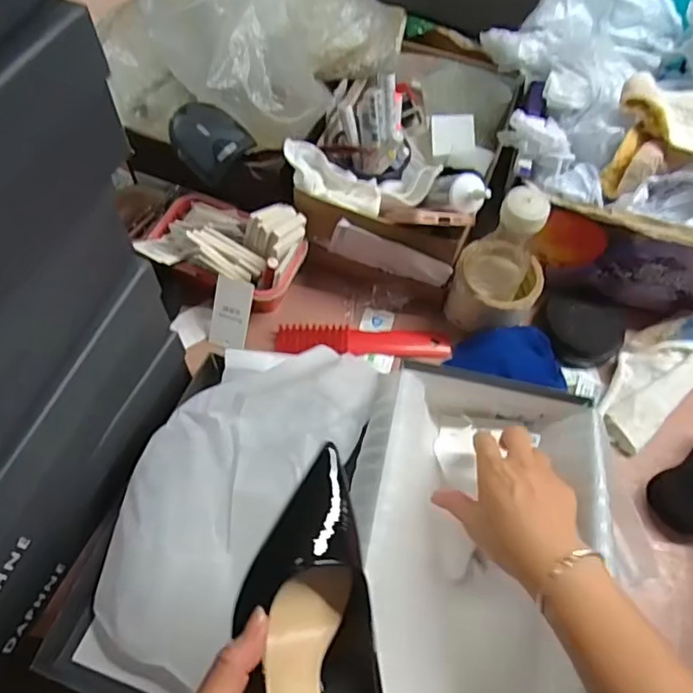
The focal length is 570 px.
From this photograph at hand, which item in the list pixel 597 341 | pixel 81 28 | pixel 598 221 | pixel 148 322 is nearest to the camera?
pixel 81 28

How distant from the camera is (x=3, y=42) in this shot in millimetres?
263

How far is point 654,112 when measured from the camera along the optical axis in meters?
0.535

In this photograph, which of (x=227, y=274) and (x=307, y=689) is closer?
(x=307, y=689)

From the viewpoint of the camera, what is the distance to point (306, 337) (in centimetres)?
62.4

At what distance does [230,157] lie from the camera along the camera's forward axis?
576 millimetres

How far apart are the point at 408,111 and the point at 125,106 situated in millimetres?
332

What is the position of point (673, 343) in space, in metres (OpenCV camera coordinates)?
(0.349, -0.003, 0.613)

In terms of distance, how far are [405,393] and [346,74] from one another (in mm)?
405

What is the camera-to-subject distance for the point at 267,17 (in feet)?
1.787

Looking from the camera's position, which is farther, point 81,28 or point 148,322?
point 148,322

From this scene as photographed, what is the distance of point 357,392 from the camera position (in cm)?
52.6

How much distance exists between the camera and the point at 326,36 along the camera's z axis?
2.071 feet

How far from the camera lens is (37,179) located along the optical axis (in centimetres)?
30.9

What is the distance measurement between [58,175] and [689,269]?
1.880 feet

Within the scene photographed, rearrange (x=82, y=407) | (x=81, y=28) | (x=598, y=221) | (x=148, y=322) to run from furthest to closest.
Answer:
(x=598, y=221)
(x=148, y=322)
(x=82, y=407)
(x=81, y=28)

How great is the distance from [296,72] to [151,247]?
24.6 centimetres

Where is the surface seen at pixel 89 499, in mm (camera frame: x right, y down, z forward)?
(-217, 129, 484)

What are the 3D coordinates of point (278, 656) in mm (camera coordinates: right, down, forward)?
(-39, 176, 326)

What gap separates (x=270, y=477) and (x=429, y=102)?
0.529m

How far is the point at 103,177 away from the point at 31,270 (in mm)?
76

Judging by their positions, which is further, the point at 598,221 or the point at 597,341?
the point at 597,341

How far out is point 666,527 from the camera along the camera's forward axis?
1.833 feet
